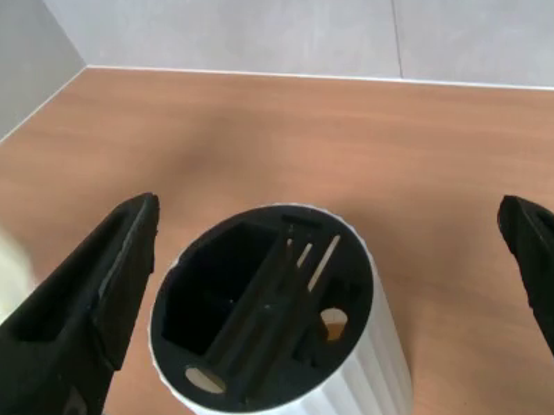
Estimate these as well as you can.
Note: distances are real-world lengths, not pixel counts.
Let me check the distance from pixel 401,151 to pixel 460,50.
I get 168 millimeters.
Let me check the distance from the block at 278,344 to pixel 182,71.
I get 815 millimeters.
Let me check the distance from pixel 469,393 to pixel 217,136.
I get 543 millimeters.
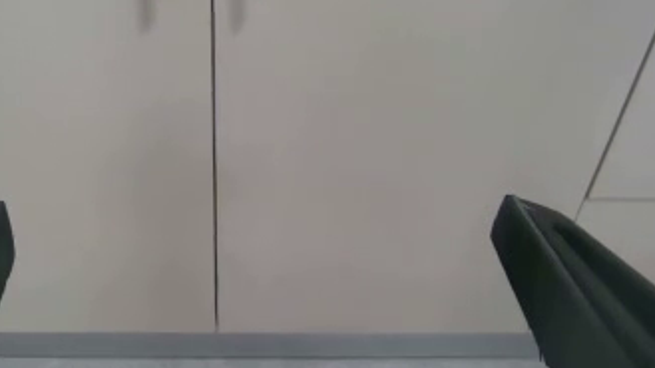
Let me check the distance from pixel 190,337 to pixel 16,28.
I get 503 millimeters.
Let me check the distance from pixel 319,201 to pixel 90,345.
I get 422 millimeters.
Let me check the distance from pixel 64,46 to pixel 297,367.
I get 573 millimeters.
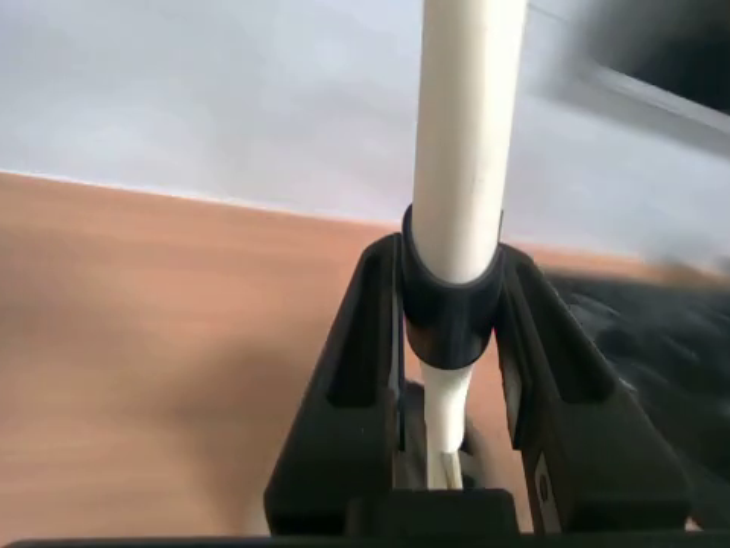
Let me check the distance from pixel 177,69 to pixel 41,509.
I get 485 millimeters.
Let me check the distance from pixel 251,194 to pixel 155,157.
I get 141 millimeters.
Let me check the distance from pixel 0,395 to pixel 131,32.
I get 404 millimeters.
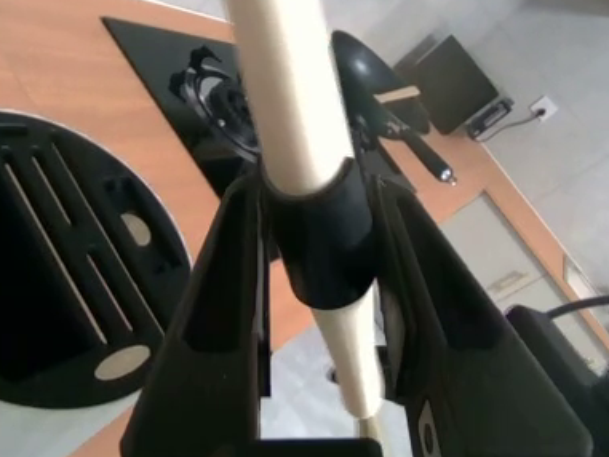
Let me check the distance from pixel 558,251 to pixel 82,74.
I get 1872 millimeters.
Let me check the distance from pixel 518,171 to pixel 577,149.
I get 222 millimeters.
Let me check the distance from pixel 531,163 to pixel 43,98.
I get 1939 millimeters.
